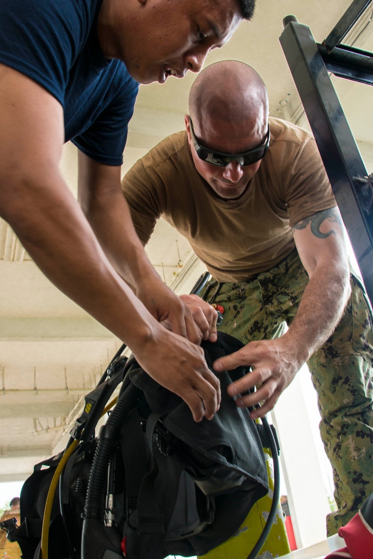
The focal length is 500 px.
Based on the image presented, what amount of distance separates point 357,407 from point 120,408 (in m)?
0.94

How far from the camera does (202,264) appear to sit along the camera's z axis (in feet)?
21.6

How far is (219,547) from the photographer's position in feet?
5.01

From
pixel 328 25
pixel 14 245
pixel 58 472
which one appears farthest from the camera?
pixel 14 245

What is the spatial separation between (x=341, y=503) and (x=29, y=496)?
39.0 inches

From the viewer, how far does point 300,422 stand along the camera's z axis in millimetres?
5586

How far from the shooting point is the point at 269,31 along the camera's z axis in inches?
158

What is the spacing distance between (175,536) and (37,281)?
641 centimetres

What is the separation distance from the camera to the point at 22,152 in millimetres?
754

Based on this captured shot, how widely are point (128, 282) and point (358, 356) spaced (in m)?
0.88

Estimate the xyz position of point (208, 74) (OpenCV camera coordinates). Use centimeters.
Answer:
(8, -73, 182)

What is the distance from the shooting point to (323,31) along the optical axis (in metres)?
4.16

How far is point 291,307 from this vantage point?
1.99m

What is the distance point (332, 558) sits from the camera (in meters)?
0.90

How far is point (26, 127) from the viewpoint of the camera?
30.0 inches

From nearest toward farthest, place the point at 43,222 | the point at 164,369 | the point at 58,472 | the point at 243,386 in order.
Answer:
the point at 43,222 → the point at 164,369 → the point at 243,386 → the point at 58,472

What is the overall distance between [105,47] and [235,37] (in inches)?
131

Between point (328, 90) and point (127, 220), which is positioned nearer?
point (328, 90)

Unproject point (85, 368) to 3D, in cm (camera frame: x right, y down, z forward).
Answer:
(-220, 193, 1075)

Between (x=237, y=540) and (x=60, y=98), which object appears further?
(x=237, y=540)

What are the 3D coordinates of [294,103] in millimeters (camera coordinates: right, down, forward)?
(973, -1595, 4661)

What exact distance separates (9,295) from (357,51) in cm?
695
